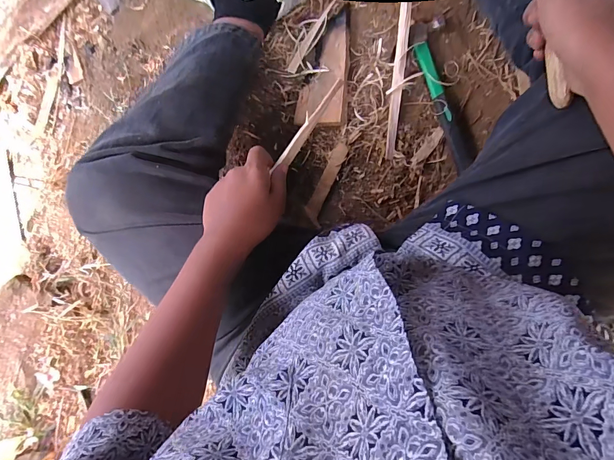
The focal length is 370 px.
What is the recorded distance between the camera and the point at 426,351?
0.728 feet

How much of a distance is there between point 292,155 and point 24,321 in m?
0.750

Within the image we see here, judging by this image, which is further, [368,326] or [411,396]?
[368,326]

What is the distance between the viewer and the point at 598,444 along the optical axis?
16.6 centimetres

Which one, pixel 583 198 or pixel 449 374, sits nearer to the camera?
pixel 449 374

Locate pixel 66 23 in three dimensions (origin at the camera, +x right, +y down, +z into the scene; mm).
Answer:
(-650, -561, 1002)

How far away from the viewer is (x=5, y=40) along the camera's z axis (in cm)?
109.8

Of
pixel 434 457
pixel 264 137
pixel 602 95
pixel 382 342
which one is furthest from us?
pixel 264 137

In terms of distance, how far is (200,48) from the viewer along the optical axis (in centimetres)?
55.4

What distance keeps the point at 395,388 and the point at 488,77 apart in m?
0.552

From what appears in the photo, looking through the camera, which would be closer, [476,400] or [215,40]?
[476,400]

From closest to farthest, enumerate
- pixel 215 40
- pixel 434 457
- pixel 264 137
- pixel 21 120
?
pixel 434 457, pixel 215 40, pixel 264 137, pixel 21 120

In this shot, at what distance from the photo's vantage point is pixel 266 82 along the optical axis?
68.4cm

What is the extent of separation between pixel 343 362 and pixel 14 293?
35.35 inches

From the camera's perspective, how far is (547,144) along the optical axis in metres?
0.373

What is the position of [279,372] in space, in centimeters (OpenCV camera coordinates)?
(-2.0, 10.2, 26.7)

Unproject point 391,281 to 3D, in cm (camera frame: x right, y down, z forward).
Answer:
(6.4, 3.9, 28.1)

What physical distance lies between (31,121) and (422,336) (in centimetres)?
137.0

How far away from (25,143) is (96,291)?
72.8 cm

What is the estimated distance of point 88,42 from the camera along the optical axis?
3.228 feet

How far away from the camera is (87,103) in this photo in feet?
3.333

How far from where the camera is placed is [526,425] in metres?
0.180

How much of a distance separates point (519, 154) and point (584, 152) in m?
0.059
